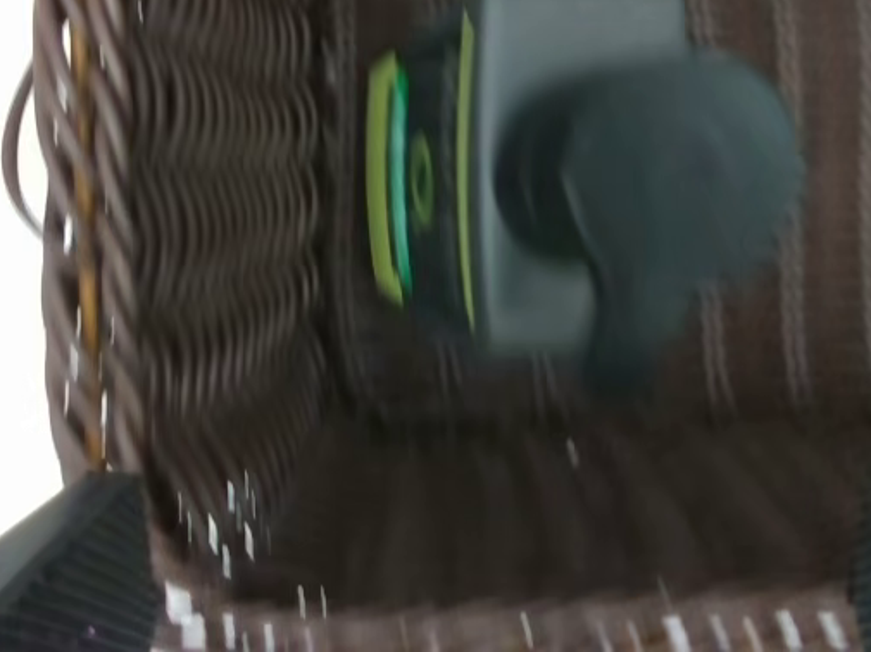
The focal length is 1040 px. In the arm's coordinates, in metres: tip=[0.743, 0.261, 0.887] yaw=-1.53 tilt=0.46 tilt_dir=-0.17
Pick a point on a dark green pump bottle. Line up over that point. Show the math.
Dark green pump bottle: at (604, 214)
Spot straight below the gripper: (428, 384)
Offset right in the picture ≈ 0.014 m
Offset up in the picture ≈ 0.033 m
Picture right, in the arm's axes = (cos(yaw), sin(yaw)) = (cos(-1.53), sin(-1.53)) = (0.041, -0.999)
Picture up, in the arm's axes = (-sin(yaw), cos(yaw)) = (0.999, 0.041)
Move = offset right × picture right + offset up × picture up = 0.014 × (0.041, -0.999) + 0.033 × (0.999, 0.041) = (0.034, -0.013) m
Target = tip + move = (0.743, 0.261) + (0.034, -0.013) = (0.777, 0.248) m
Distance to move = √(0.034² + (-0.013)²) = 0.036 m
Lined up before the move (within 0.02 m)? 0.036 ≥ 0.02, so no
